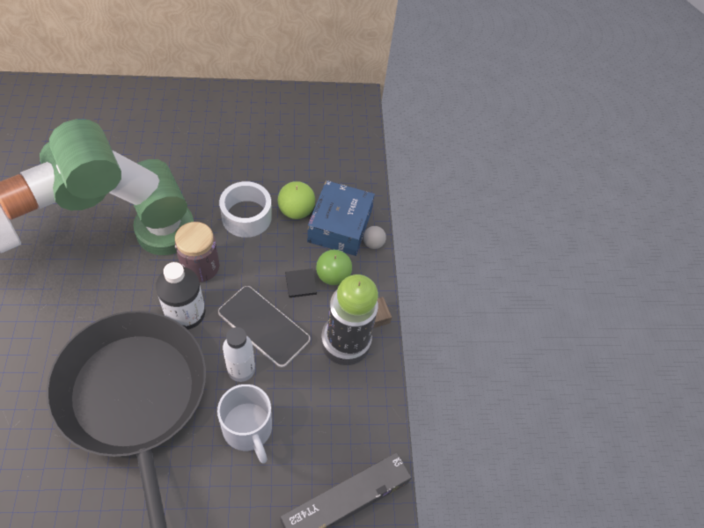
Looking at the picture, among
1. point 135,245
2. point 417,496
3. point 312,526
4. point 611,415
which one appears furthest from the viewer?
point 611,415

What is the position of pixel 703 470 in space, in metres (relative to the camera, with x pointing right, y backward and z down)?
(1.064, -2.008, 0.624)

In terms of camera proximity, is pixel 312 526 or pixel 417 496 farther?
pixel 417 496

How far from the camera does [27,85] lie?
4.589 ft

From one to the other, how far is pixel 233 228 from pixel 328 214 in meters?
0.178

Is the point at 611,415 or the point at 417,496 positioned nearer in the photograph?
the point at 417,496

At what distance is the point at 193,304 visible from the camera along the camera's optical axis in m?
1.076

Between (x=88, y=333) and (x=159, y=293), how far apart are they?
0.141 meters

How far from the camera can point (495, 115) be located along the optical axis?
2.730 m

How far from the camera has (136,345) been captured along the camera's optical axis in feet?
3.632

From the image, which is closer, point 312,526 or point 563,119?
point 312,526

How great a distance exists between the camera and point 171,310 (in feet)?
3.522

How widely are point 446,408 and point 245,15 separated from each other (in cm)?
129.0

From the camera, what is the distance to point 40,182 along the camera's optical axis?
3.303ft

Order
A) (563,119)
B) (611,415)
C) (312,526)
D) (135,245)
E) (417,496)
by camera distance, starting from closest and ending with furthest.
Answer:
(312,526) < (135,245) < (417,496) < (611,415) < (563,119)

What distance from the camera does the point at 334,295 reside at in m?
1.026

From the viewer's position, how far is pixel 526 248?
238.9 centimetres

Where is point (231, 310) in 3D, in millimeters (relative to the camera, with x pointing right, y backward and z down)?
(-210, -1151, 80)

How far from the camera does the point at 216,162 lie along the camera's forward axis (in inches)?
52.40

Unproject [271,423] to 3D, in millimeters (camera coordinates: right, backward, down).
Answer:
(-125, -1034, 249)

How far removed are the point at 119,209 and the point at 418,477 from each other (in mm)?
1175

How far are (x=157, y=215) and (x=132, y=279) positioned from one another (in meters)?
0.141

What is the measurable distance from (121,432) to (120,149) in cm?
58.6
